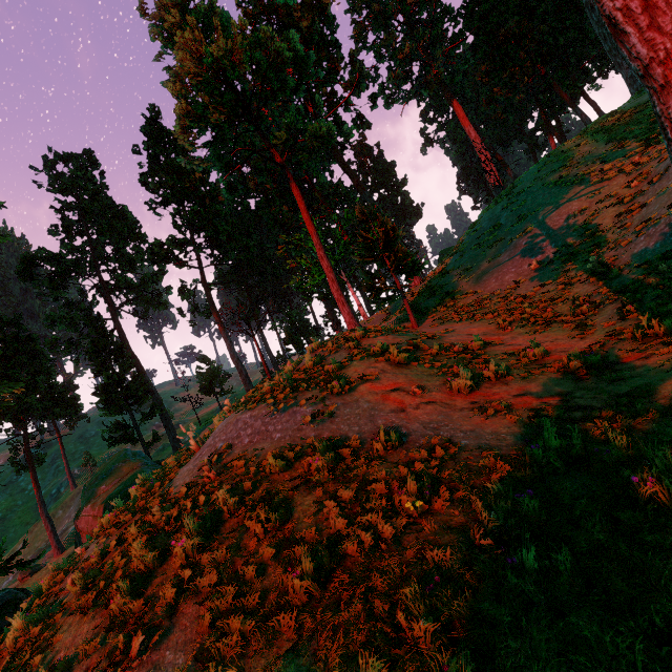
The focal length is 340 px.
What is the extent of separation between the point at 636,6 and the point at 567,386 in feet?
17.9

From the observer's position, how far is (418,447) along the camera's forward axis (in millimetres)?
5500

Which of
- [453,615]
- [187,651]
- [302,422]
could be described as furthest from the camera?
[302,422]

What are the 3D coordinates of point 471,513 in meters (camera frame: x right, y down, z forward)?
(1.55, 2.03, 3.84)

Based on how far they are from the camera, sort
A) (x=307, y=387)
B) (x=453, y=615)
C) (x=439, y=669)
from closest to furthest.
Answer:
(x=439, y=669) < (x=453, y=615) < (x=307, y=387)

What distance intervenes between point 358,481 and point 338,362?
5.21 metres

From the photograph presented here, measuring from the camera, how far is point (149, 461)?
64.2ft

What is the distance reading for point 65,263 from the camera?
33406mm

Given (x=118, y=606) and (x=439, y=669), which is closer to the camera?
(x=439, y=669)

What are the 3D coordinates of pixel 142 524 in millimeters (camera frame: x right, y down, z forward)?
(-3901, 3795, 6766)

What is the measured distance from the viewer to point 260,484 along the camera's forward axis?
19.3ft

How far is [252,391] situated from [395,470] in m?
12.3

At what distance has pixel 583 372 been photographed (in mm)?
6867

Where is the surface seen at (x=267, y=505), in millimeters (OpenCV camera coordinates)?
(-1064, 2624, 5199)

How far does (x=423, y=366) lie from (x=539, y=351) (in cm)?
280

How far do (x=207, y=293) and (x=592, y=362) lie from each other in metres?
31.5

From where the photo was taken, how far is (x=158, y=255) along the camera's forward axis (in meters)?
35.3

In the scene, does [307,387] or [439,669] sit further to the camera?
[307,387]

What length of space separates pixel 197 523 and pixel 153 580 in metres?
0.89

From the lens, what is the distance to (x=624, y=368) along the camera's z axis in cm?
637

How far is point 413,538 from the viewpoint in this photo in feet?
12.6

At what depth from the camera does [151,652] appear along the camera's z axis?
3904mm
